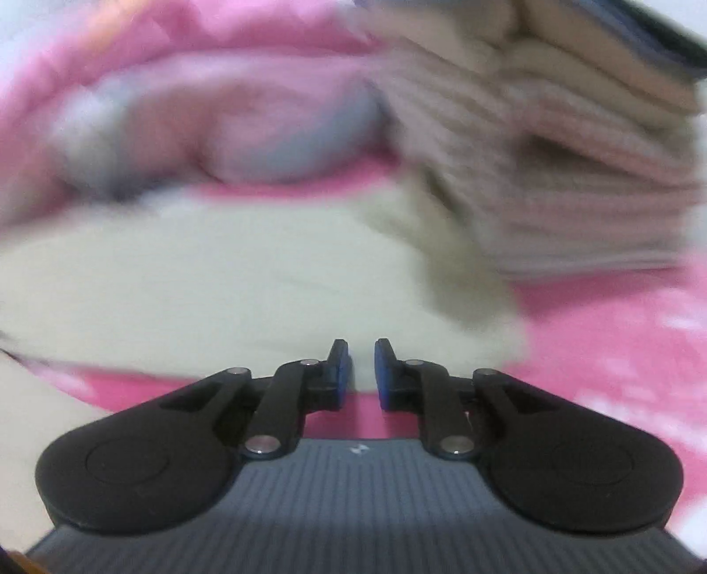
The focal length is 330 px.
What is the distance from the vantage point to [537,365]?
162 mm

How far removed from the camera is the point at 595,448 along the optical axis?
4.8 cm

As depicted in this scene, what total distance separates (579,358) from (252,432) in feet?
0.60

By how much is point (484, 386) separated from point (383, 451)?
1.51 inches

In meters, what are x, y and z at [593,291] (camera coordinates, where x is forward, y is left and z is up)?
(0.188, -0.161, -0.004)

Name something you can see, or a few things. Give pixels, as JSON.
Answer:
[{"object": "trousers", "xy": [221, 274]}]

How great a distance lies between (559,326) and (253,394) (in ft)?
0.59

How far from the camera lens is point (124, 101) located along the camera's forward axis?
0.24 m

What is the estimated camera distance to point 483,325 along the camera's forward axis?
185 mm

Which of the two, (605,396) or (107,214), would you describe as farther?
(107,214)

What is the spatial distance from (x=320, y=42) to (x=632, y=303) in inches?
14.94

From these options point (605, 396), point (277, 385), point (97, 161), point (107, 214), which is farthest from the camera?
point (107, 214)

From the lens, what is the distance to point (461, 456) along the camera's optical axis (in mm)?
55

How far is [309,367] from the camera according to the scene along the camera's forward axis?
0.10 meters

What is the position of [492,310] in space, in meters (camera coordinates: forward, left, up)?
(0.190, -0.080, -0.015)

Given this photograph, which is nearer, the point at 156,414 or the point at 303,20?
the point at 156,414

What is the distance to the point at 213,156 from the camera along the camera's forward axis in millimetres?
264

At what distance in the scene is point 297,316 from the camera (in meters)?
0.20
